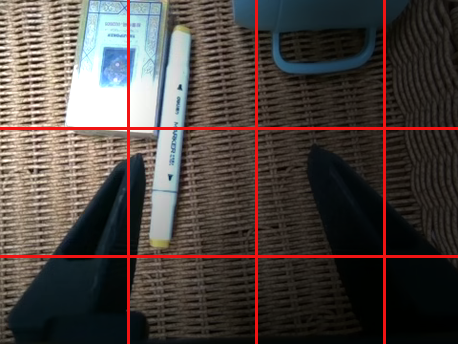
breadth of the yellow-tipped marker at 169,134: 0.6 inches
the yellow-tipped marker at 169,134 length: 5.9 inches
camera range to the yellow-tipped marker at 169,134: 8.2 inches
